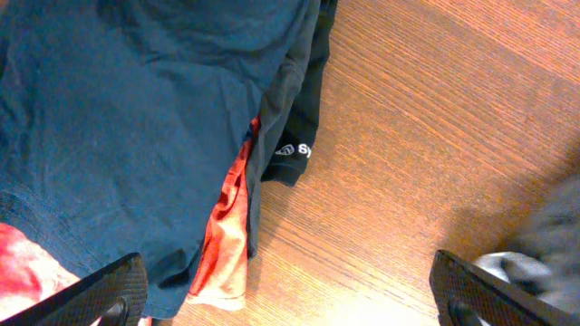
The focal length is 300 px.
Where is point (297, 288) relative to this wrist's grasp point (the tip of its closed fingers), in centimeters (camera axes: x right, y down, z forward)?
(0.8, 8.9, 19.3)

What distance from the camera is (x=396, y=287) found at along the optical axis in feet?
0.93

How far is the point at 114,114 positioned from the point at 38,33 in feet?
0.29

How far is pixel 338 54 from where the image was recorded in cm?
28.2

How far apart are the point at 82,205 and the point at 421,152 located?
0.31 meters

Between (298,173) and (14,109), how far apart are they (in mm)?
248

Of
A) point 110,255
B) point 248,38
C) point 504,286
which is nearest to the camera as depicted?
point 504,286

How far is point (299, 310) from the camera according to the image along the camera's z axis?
0.29m

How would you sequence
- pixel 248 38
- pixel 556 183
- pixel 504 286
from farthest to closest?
pixel 556 183 > pixel 248 38 > pixel 504 286

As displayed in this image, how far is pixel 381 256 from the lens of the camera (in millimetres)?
284

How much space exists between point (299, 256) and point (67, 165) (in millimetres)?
224

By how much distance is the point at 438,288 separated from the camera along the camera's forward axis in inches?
3.61

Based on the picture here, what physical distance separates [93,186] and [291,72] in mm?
196

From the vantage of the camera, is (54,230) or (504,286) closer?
(504,286)

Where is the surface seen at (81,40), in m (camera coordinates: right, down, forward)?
(-0.166, -0.098, 0.230)

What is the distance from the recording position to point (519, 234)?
27.6 centimetres

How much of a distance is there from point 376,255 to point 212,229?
15.9 centimetres

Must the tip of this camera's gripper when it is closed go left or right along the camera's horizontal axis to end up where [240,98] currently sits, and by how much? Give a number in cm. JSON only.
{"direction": "left", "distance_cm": 3.8}

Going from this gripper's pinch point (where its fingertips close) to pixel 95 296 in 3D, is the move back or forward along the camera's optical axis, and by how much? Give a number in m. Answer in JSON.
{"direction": "back", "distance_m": 0.024}

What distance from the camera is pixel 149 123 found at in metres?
0.23

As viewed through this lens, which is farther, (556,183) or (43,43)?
(556,183)

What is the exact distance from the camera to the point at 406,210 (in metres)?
0.28

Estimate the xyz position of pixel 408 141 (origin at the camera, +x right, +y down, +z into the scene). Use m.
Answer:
(0.112, -0.021, 0.280)

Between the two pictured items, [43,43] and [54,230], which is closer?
[43,43]

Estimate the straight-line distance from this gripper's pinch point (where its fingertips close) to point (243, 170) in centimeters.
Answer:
16.9

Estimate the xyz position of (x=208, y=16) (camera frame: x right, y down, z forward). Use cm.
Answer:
(-6.2, -11.1, 22.1)

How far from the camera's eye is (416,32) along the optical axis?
278 millimetres
